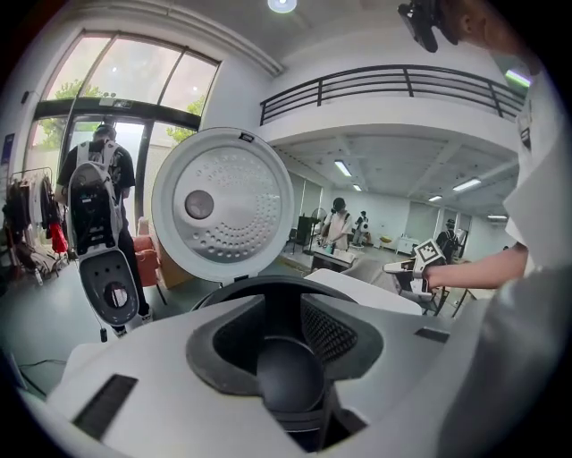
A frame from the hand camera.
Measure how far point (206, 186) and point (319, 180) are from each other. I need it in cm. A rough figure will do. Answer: 612 cm
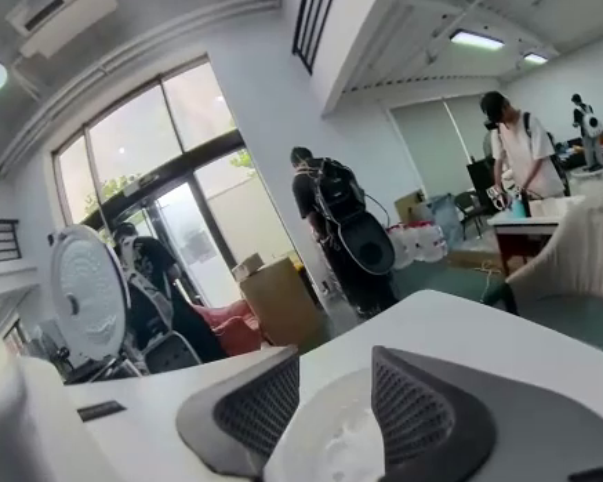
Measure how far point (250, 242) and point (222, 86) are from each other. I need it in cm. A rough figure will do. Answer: 246 cm
